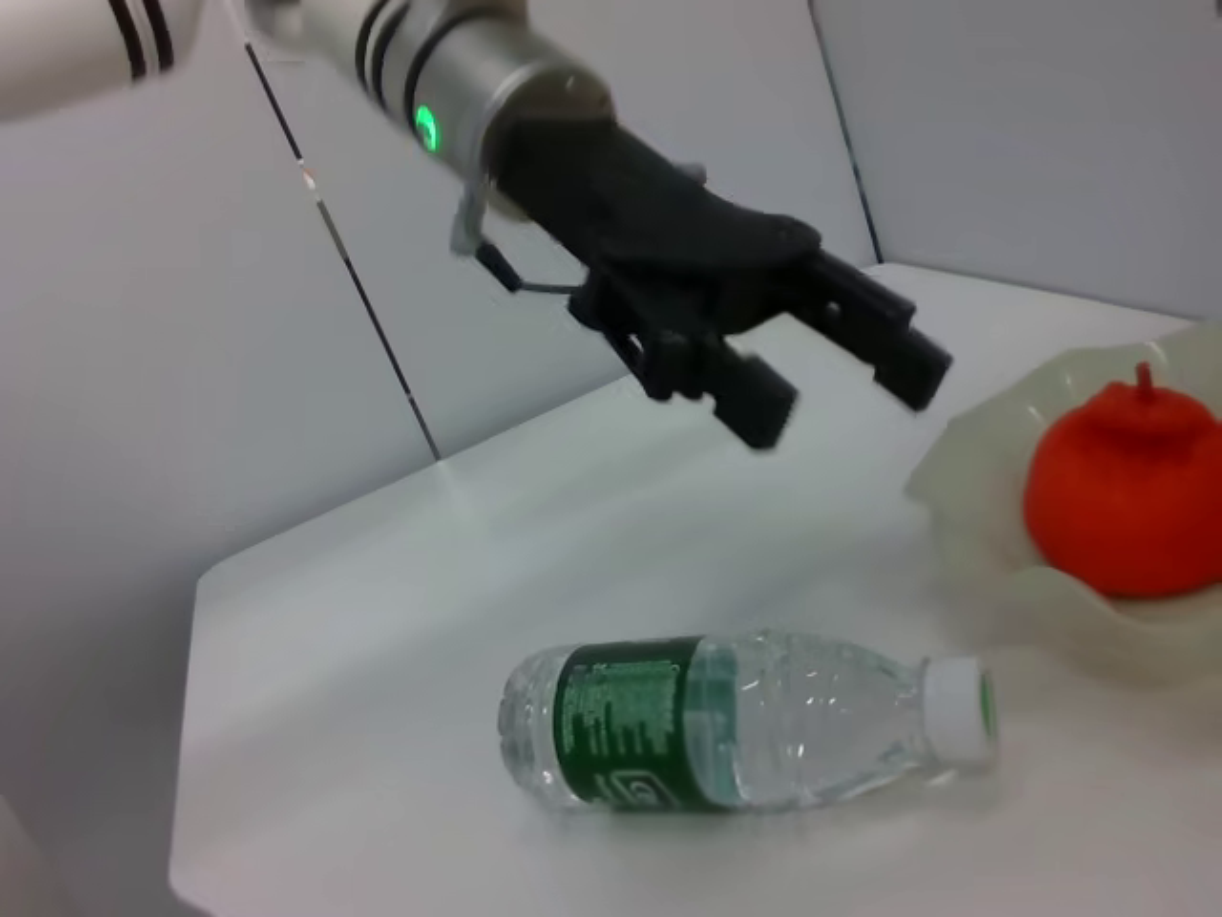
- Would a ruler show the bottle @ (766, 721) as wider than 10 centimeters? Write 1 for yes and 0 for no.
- 0
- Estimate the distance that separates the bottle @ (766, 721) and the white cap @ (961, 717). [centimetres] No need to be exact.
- 6 centimeters.
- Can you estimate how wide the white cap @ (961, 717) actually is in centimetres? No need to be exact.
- 2 centimeters.
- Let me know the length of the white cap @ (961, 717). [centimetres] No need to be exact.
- 4 centimeters.
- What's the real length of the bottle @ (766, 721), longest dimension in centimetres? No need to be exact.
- 18 centimeters.
